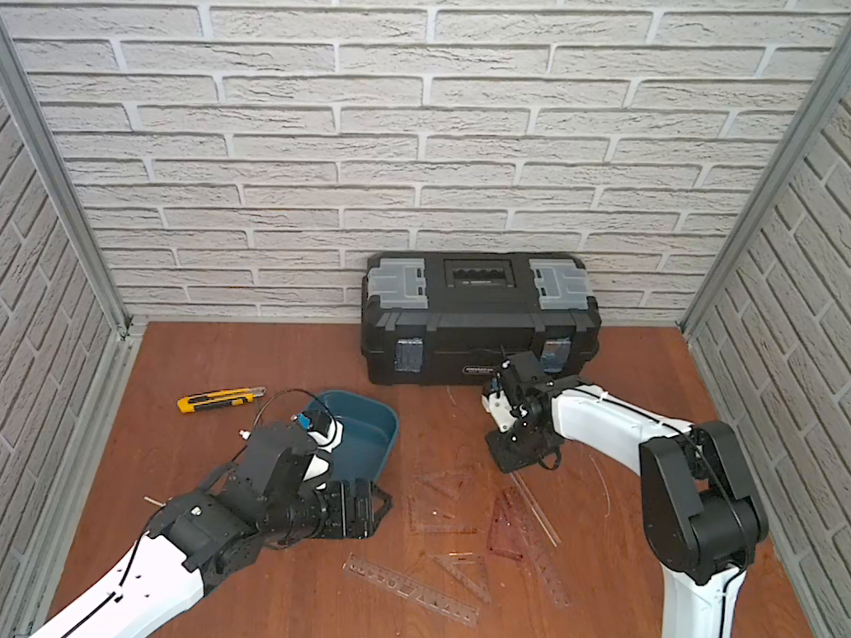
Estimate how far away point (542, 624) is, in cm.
85.4
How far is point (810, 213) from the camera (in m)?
0.934
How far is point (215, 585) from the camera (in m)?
0.542
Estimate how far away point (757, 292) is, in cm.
106.6
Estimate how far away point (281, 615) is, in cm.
86.2
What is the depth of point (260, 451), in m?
0.566
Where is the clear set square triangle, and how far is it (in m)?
(424, 518), 0.954 m
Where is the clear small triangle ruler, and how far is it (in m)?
(469, 571), 0.903 m
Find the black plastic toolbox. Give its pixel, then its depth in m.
(513, 318), 0.999 m
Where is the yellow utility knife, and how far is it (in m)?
(213, 398), 1.097 m
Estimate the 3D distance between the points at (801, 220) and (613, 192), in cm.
28.9
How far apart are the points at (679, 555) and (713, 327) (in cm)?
80.9
